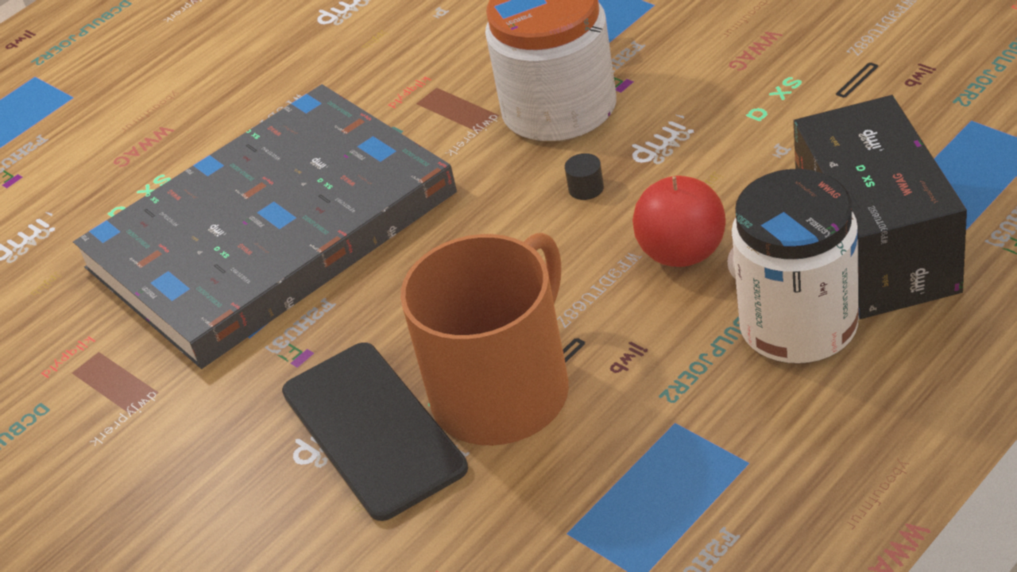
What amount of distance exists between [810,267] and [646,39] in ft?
1.279

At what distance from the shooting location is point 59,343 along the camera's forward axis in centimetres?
116.9

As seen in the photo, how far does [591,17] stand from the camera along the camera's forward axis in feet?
3.900

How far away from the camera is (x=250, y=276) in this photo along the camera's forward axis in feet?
3.766

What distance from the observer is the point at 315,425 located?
1062mm

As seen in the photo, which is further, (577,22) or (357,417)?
(577,22)

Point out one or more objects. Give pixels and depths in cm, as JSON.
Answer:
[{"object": "jar", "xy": [796, 265], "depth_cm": 98.5}]

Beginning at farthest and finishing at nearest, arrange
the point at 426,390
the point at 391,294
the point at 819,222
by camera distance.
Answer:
the point at 391,294 > the point at 426,390 > the point at 819,222

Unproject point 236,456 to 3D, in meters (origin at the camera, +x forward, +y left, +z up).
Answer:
(1.065, 0.175, -0.110)

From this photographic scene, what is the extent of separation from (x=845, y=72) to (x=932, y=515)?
421 millimetres

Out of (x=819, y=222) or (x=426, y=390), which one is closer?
(x=819, y=222)

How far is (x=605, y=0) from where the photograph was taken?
136.8 centimetres

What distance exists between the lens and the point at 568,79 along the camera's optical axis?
3.937 feet

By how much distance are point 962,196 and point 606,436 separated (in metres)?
0.312

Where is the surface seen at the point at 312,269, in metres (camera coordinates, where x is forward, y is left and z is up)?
(1.156, 0.137, 0.011)

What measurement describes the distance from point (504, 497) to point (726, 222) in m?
0.273

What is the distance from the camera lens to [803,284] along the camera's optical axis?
3.257ft

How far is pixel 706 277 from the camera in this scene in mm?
1116
